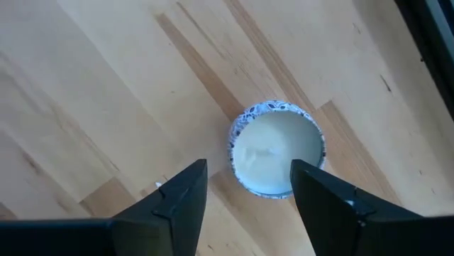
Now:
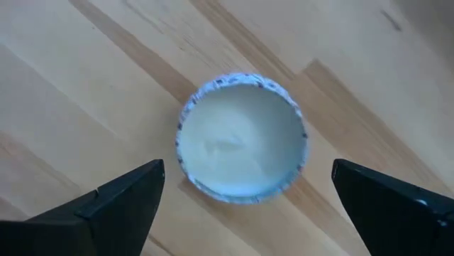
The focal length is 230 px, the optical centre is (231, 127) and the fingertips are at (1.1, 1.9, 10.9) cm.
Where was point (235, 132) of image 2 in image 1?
[273, 145]
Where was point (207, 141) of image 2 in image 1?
[250, 148]
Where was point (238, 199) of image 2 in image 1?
[267, 195]
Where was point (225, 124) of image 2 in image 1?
[267, 137]
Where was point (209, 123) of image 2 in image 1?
[257, 135]
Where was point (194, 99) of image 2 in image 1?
[252, 115]
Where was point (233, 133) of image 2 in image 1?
[271, 145]
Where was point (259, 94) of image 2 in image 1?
[299, 120]
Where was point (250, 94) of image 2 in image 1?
[293, 119]
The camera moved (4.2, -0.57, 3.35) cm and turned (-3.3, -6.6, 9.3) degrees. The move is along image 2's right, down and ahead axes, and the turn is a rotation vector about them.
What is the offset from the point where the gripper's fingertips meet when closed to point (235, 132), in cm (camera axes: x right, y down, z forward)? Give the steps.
In image 1: (273, 145)
Lens distortion: small
Corrected for the turn = (273, 145) rotated by (3.3, 6.6, -9.3) degrees = (302, 123)
Parallax in x = 302 − 235 = 67 px
Pixels from centre = 302 − 231 = 71 px
Depth = (focal length × move right − pixels from centre × move ahead) ÷ parallax = (230 × 4.2 − 71 × 3.35) ÷ 67 = (966 − 237.85) ÷ 67 = 728.15 ÷ 67 = 10.9 cm
Right of the camera = (x − centre x) × depth ÷ focal length = (235 − 231) × 10.9 ÷ 230 = 0.2 cm
Down from the camera = (y − centre y) × depth ÷ focal length = (132 − 127) × 10.9 ÷ 230 = 0.2 cm
From the fingertips = (right, down, depth) − fingertips = (0.2, 0.2, 10.9) − (1.1, 1.9, 10.9) = (-0.9, -1.7, 0.0) cm
Would the fingertips close on that exact spot? maybe
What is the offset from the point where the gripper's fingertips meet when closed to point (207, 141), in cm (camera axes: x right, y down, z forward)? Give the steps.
In image 1: (250, 148)
Lens distortion: small
Corrected for the turn = (250, 148) rotated by (3.3, 6.6, -9.3) degrees = (279, 129)
Parallax in x = 279 − 207 = 72 px
Pixels from centre = 279 − 231 = 48 px
Depth = (focal length × move right − pixels from centre × move ahead) ÷ parallax = (230 × 4.2 − 48 × 3.35) ÷ 72 = (966 − 160.8) ÷ 72 = 805.2 ÷ 72 = 11.2 cm
Right of the camera = (x − centre x) × depth ÷ focal length = (207 − 231) × 11.2 ÷ 230 = -1.2 cm
Down from the camera = (y − centre y) × depth ÷ focal length = (141 − 127) × 11.2 ÷ 230 = 0.7 cm
From the fingertips = (right, down, depth) − fingertips = (-1.2, 0.7, 11.2) − (1.1, 1.9, 10.9) = (-2.3, -1.2, 0.3) cm
Would the fingertips close on that exact spot? maybe
